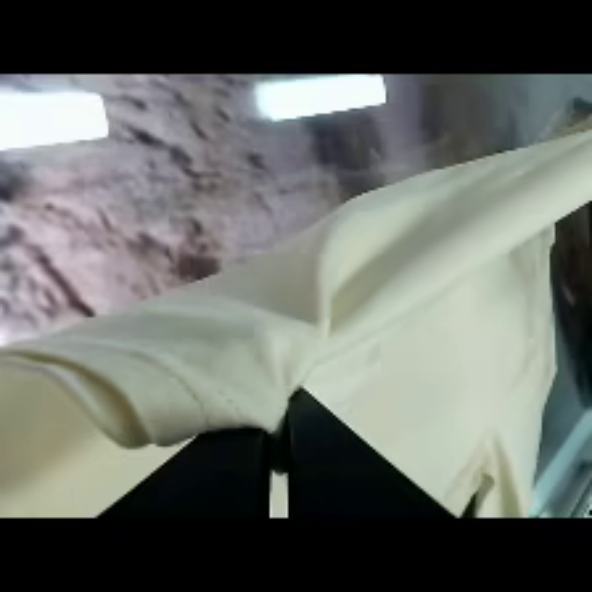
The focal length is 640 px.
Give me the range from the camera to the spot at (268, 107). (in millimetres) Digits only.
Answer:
369
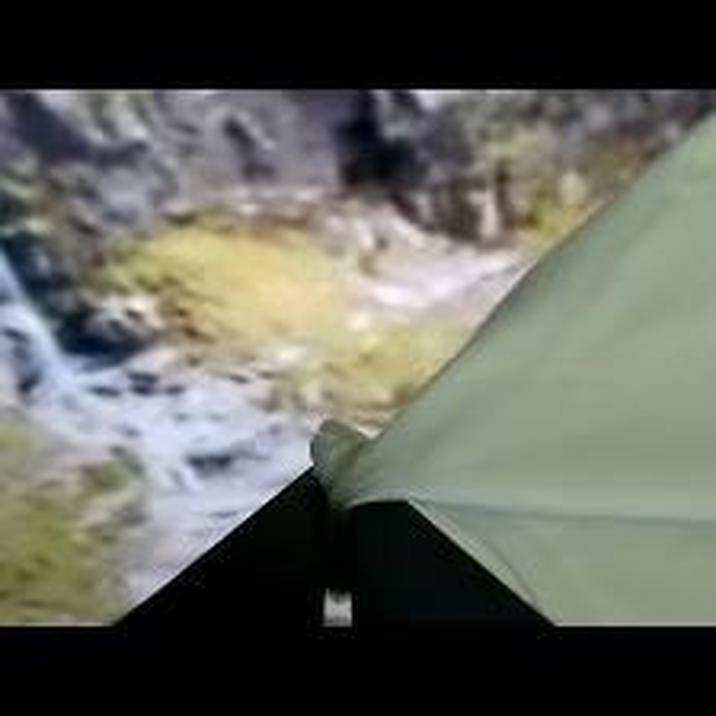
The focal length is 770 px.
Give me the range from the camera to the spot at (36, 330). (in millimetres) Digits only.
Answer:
240
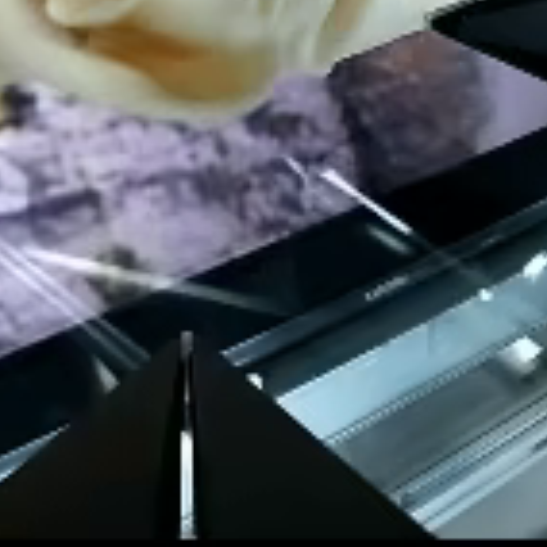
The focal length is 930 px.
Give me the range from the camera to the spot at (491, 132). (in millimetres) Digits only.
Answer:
501
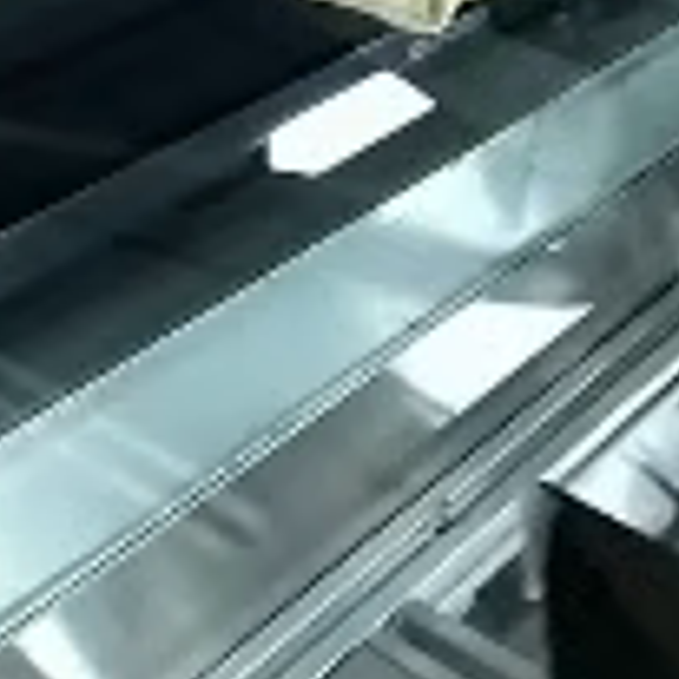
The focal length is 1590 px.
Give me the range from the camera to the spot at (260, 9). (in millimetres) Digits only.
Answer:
304
